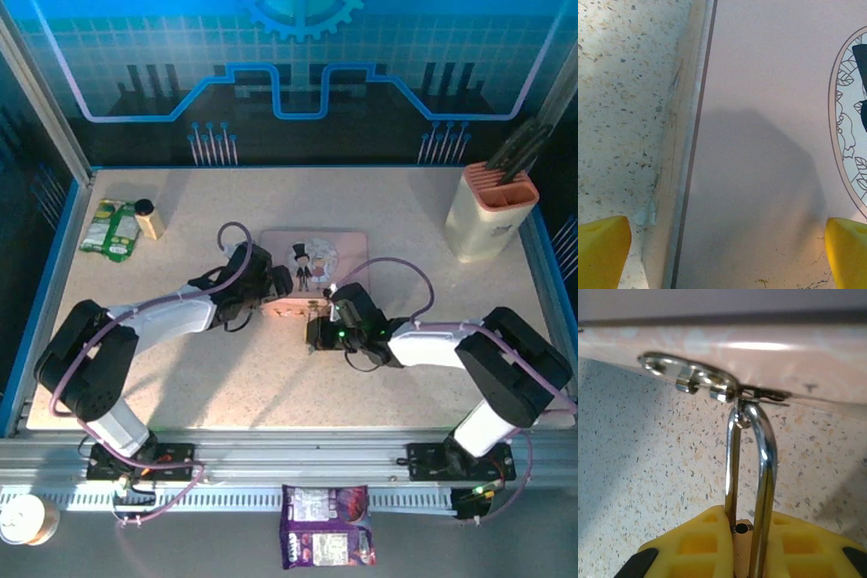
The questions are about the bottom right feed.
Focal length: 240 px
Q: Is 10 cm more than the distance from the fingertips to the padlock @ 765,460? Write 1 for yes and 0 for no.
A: 1
